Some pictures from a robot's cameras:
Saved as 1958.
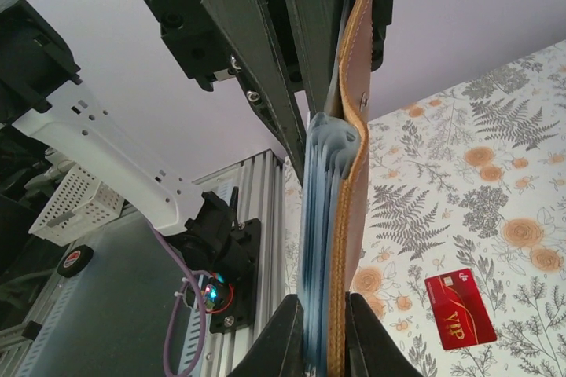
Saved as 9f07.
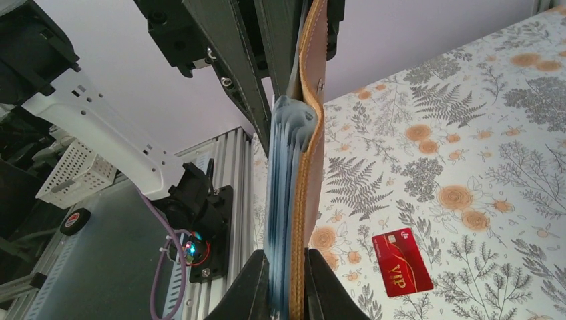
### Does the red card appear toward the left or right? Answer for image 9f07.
right

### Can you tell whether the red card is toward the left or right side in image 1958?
right

